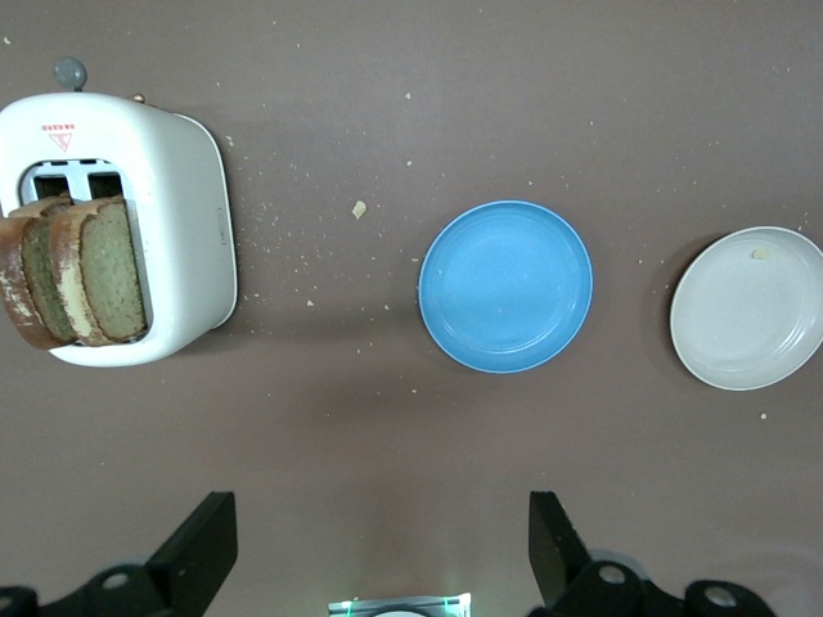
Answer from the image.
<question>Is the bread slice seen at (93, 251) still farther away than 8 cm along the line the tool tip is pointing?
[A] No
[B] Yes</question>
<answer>[B]</answer>
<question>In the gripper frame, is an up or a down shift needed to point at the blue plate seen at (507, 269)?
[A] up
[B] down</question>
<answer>[A]</answer>
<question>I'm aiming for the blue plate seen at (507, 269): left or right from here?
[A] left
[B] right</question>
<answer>[B]</answer>
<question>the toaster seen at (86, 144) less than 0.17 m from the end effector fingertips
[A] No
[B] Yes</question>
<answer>[A]</answer>
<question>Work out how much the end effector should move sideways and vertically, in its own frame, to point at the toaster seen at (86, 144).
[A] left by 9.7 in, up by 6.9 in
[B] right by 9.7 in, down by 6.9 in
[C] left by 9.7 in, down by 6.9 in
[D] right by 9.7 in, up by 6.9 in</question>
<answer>[A]</answer>
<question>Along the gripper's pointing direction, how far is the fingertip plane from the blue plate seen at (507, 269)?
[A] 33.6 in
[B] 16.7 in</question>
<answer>[B]</answer>
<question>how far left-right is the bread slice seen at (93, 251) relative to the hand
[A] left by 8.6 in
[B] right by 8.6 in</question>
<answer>[A]</answer>
